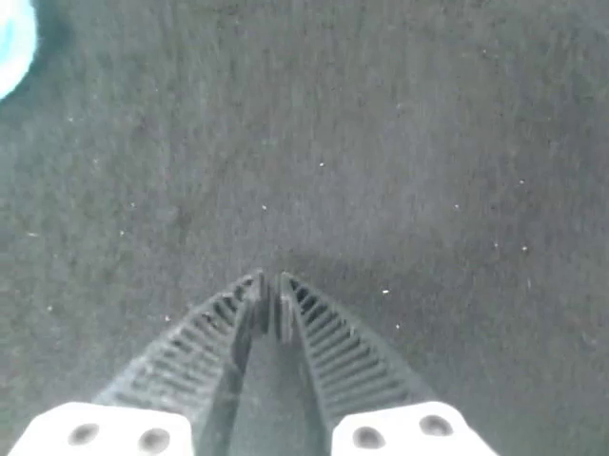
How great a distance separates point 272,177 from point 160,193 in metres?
0.038

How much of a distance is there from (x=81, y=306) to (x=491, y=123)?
0.150 meters

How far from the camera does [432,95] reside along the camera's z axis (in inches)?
5.93

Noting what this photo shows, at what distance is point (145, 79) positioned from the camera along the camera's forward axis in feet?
0.482

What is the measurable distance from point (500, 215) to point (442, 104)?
1.69 inches

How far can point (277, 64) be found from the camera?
150mm

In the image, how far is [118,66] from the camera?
0.479 feet

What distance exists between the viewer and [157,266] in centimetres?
14.3

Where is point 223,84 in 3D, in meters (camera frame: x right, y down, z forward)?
(-0.026, -0.049, 0.149)

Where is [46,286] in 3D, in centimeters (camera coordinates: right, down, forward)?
(-8.1, 2.0, 14.0)

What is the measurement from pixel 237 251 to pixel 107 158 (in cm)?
5.3

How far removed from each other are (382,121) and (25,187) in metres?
0.121

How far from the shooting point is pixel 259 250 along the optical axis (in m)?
0.145

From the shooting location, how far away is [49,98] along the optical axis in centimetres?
14.4

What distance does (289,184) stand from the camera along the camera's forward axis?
0.146 meters

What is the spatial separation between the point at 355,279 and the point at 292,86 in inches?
2.75

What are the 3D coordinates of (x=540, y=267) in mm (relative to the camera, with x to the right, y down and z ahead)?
(82, 14, 147)

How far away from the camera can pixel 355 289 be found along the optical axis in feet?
0.475
